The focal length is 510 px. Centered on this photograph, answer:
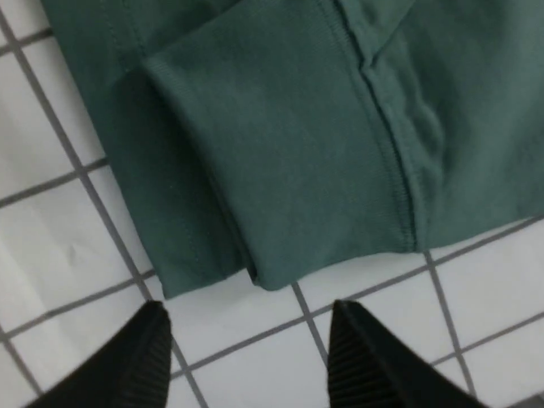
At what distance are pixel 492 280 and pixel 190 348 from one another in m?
0.112

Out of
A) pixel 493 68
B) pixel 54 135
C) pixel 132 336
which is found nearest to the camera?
pixel 132 336

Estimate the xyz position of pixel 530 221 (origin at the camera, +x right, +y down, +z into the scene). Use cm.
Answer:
(9.2, 0.6, 19.0)

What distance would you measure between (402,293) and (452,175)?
46 mm

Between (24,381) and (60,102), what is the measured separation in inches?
3.69

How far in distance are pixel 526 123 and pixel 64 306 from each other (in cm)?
16.5

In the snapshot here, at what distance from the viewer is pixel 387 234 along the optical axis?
0.178m

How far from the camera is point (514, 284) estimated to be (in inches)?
7.57

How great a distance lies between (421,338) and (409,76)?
96mm

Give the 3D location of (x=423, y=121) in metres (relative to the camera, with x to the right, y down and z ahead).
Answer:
(0.049, -0.027, 0.171)

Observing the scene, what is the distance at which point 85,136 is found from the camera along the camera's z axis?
15.2 cm

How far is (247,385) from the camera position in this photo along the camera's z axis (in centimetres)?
18.8

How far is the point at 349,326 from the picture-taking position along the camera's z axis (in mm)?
102

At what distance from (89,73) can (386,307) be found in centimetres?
12.9

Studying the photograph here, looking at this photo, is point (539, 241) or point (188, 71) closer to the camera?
point (188, 71)

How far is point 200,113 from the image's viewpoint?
6.11 inches

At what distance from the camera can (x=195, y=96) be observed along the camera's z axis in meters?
0.154

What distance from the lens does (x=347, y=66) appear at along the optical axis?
0.162 m

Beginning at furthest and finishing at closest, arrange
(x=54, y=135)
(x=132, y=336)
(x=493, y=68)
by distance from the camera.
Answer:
(x=493, y=68), (x=54, y=135), (x=132, y=336)

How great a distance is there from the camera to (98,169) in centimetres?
15.5

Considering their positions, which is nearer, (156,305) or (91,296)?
(156,305)

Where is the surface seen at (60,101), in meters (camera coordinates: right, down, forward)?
(-0.062, -0.030, 0.148)
